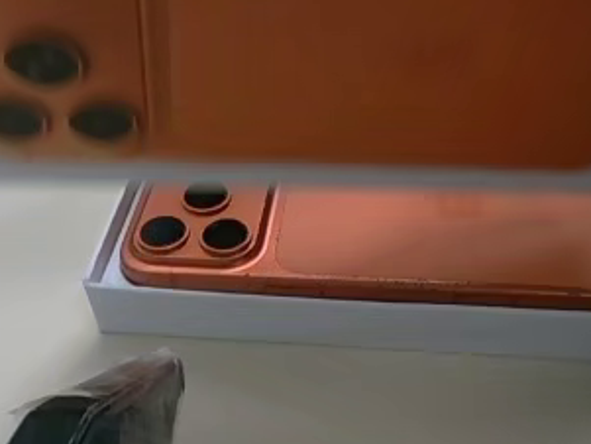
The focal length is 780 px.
**Along the viewing direction, how far away is the white box near (381, 319) in metres? Roughly is fine. Format: JSON**
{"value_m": 0.22}

**Depth of the spot at pixel (562, 256) from the viewer in metres? Roughly is fine. Format: JSON**
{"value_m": 0.23}

**distance camera the spot at pixel (509, 360)
(Unit: metres) Roughly is fine. Format: JSON**
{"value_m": 0.23}

**In this picture, how far from the camera is the spot at pixel (61, 346) in metres? Roughly is fine. Format: JSON**
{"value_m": 0.24}

**Is the separation between the spot at pixel (0, 54) and the camera under 0.3 m? Format: JSON**
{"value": true}

**What distance separates the spot at pixel (480, 380) from the camera in metres? Roughly is fine. Format: JSON**
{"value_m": 0.22}

**How far is the white box near (381, 319) away from the spot at pixel (134, 230) in metres? Roughly is fine. Format: JSON**
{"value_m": 0.08}

